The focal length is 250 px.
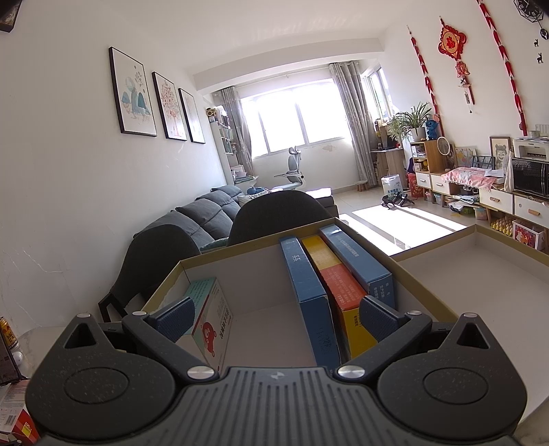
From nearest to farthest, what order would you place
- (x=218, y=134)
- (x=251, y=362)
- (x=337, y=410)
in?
(x=337, y=410)
(x=251, y=362)
(x=218, y=134)

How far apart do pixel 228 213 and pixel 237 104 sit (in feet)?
9.15

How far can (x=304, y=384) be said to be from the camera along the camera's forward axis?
5.2 cm

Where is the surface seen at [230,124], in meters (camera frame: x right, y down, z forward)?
(-0.829, -2.043, 4.279)

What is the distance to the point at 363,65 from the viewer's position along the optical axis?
368.5 cm

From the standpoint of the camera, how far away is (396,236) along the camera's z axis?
2.27m

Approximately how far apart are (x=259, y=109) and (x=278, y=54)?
1.38 metres

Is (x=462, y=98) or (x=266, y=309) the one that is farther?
(x=462, y=98)

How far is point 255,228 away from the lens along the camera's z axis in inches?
37.72

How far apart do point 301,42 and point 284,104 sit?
146.4 centimetres

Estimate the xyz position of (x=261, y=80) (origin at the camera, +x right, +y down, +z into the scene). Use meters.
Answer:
(-0.272, -2.835, 4.025)

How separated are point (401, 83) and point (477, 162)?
1708 millimetres

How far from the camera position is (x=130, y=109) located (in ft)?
4.49

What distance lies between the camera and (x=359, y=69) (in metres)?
3.84

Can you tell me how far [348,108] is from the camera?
162.77 inches

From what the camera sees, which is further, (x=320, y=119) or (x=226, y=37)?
(x=320, y=119)

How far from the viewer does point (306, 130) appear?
4.42m
